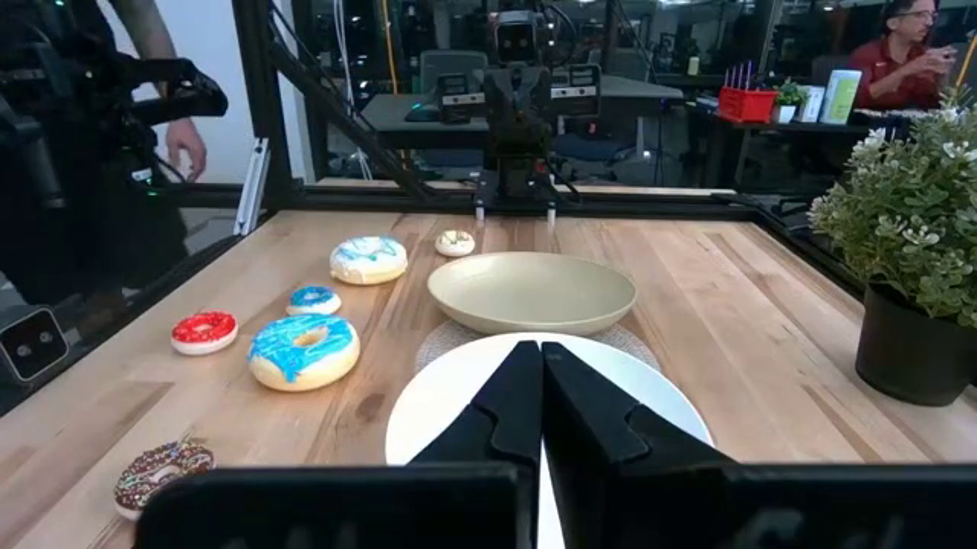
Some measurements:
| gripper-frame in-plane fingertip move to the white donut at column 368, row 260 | left 15 cm, down 11 cm |
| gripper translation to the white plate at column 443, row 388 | left 5 cm, down 13 cm, forward 19 cm |
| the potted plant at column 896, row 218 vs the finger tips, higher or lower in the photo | higher |
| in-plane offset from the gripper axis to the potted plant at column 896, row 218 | right 25 cm, down 2 cm |
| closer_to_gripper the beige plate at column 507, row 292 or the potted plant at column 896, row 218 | the potted plant |
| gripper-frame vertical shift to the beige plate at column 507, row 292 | down 14 cm |
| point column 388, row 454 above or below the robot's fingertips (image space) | below |
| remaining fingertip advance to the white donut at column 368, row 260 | 41 cm |
